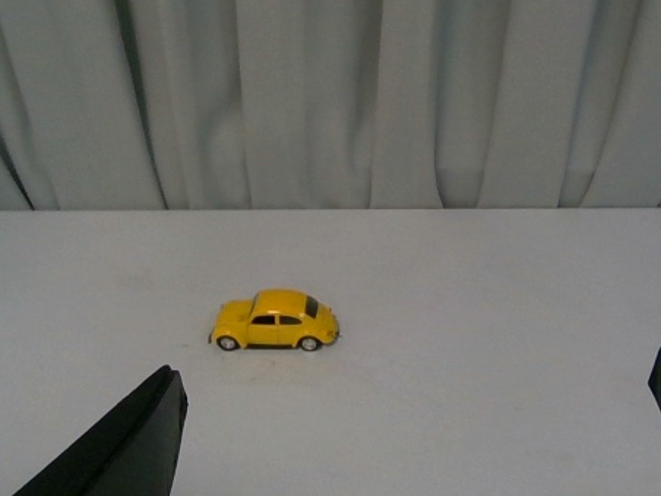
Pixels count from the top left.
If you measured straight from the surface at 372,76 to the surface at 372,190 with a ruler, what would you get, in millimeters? approx 124 millimeters
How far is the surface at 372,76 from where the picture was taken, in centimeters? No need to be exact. Somewhere near 59 centimeters.
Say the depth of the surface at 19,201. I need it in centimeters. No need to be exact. 68 centimeters from the camera.
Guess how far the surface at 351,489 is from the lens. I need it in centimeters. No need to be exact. Its depth is about 38 centimeters.
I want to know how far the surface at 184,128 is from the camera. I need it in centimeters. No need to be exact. 61 centimeters or so.
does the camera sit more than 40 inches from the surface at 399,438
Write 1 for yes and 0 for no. 0
